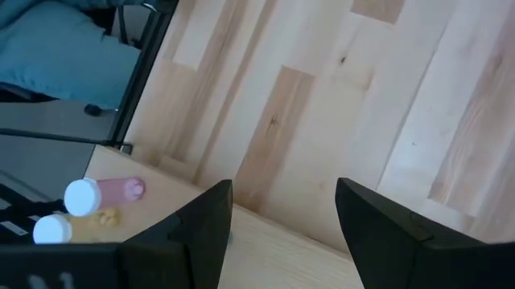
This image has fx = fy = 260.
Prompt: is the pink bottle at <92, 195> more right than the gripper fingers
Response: no

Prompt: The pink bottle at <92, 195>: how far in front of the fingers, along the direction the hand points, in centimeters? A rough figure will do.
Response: 7

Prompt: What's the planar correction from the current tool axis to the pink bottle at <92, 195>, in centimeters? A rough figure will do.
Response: left by 13 / down by 4

